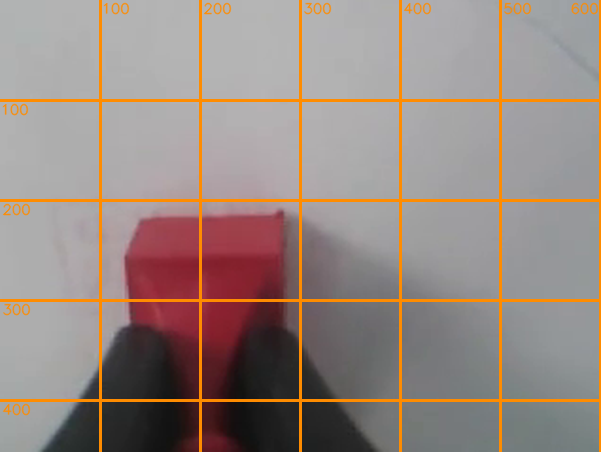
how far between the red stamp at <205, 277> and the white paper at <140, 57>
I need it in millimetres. 33 mm
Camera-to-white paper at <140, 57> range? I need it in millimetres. 126 mm
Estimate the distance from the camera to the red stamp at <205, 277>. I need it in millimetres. 117 mm
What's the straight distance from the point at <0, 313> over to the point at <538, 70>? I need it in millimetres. 86 mm
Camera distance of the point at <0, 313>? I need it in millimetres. 142 mm
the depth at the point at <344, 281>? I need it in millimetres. 139 mm
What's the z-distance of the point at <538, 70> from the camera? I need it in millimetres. 127 mm
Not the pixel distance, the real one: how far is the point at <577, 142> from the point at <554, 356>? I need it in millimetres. 33 mm
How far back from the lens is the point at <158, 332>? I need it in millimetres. 114 mm
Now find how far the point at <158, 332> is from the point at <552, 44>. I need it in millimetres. 63 mm
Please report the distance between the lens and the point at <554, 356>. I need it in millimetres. 144 mm
